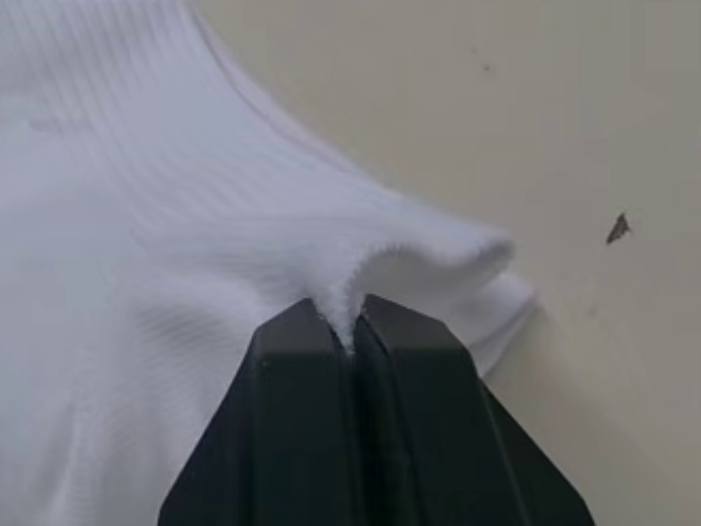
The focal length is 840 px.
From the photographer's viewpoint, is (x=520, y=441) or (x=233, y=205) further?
(x=233, y=205)

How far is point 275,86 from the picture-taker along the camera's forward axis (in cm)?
18.8

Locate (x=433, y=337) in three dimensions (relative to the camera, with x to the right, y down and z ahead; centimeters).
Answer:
(0.8, 0.7, 8.1)

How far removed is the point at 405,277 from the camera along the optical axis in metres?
0.11

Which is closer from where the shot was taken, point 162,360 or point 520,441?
point 520,441

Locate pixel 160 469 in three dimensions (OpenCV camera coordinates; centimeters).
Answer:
(-2.5, 2.8, 11.1)

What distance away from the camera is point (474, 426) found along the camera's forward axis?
0.231 feet

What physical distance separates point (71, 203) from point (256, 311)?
0.200 feet

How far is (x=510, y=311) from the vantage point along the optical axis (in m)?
0.15

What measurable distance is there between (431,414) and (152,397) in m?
0.06

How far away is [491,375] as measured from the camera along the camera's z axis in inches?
5.93

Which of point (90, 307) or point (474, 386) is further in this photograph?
point (90, 307)

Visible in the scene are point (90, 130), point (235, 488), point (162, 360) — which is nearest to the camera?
point (235, 488)

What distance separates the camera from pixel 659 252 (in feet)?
0.53

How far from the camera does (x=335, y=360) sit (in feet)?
0.25

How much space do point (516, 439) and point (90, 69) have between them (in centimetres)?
13.3

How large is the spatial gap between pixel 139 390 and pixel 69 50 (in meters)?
0.09

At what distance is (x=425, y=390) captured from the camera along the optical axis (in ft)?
0.24

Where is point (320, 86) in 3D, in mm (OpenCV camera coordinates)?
(-7, -40, 187)

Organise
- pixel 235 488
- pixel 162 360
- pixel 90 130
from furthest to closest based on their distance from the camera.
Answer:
pixel 90 130 > pixel 162 360 > pixel 235 488

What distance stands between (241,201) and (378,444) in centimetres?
7.7

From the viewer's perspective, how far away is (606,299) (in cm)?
15.8

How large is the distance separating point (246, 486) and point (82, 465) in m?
0.06
